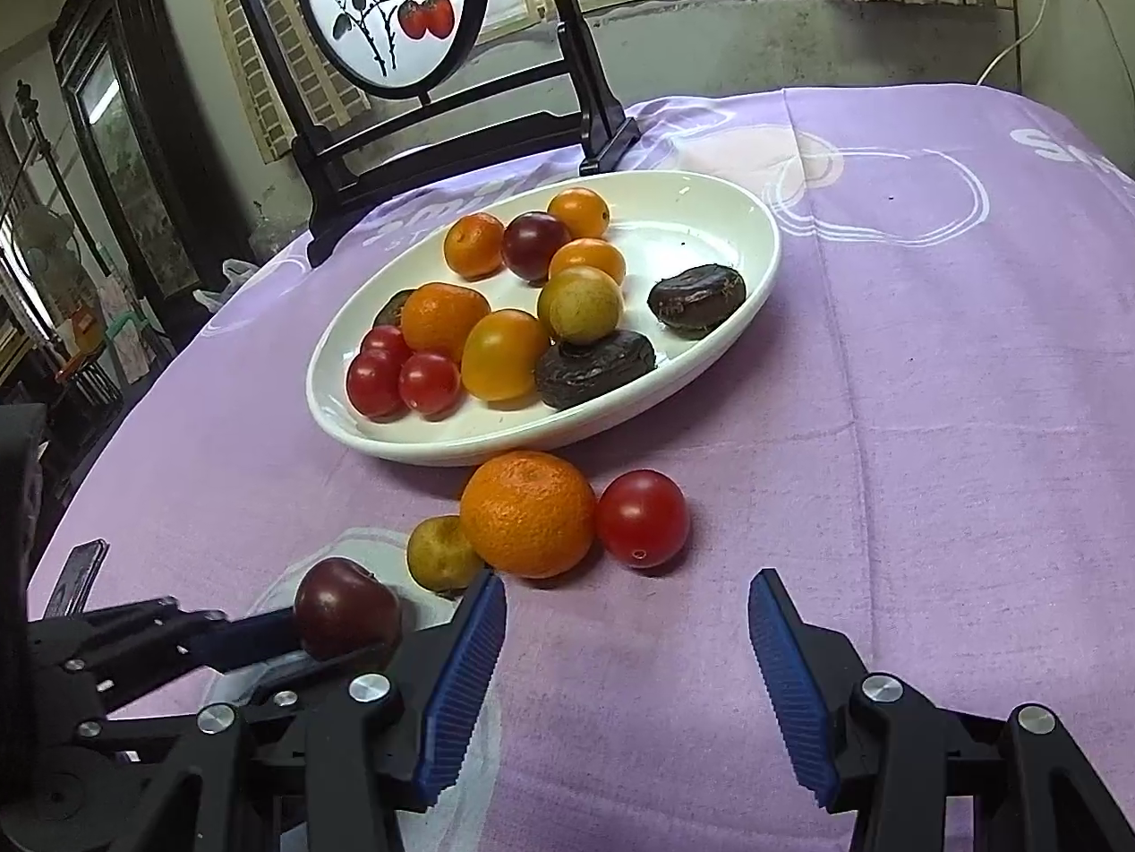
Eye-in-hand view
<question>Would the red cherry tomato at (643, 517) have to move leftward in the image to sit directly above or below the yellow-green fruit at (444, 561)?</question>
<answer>Yes</answer>
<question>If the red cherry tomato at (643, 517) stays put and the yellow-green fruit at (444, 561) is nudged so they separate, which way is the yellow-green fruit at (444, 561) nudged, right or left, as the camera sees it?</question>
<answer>Left</answer>
